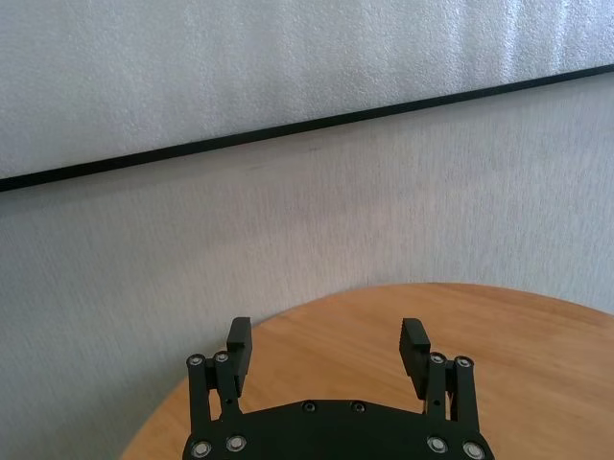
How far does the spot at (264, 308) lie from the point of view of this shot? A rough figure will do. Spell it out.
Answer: five hundred twelve millimetres
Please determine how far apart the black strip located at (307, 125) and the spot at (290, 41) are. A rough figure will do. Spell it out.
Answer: eighty-five millimetres
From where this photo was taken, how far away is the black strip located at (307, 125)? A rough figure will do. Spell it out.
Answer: four hundred sixteen millimetres
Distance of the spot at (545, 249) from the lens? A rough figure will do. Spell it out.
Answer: six hundred ninety-six millimetres
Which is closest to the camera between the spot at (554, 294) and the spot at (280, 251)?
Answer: the spot at (280, 251)
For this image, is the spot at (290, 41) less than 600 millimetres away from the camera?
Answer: yep
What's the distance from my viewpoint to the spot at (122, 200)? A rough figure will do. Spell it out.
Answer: three hundred ninety-nine millimetres
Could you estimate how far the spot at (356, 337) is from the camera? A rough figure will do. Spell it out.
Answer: four hundred fifty-three millimetres
